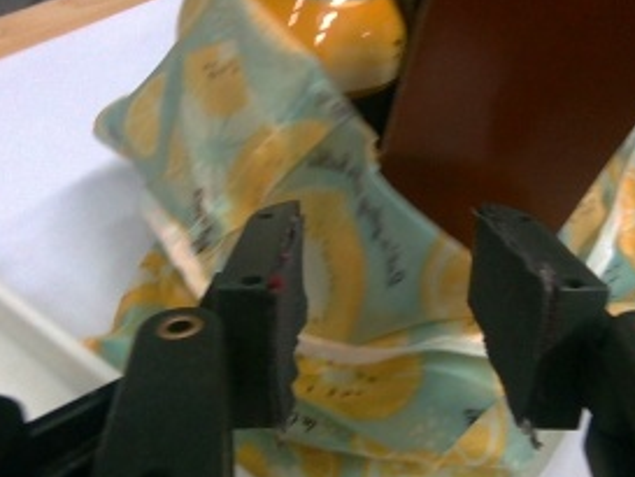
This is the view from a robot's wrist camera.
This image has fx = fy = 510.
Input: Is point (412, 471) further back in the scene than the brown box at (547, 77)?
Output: yes
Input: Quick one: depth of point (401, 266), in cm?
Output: About 12.8 cm.
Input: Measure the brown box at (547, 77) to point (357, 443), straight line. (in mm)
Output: About 113 mm, straight-line.
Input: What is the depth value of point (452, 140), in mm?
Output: Roughly 123 mm.
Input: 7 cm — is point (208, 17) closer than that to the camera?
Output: no
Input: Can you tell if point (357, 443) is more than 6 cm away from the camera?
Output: yes
